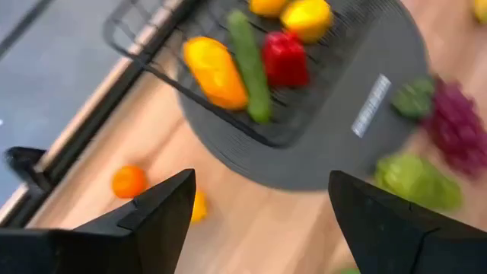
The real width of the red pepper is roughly 5.3 cm.
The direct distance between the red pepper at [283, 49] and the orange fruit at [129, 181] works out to 25.2 cm.
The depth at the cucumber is 32.9 cm.
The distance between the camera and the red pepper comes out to 29.5 cm.
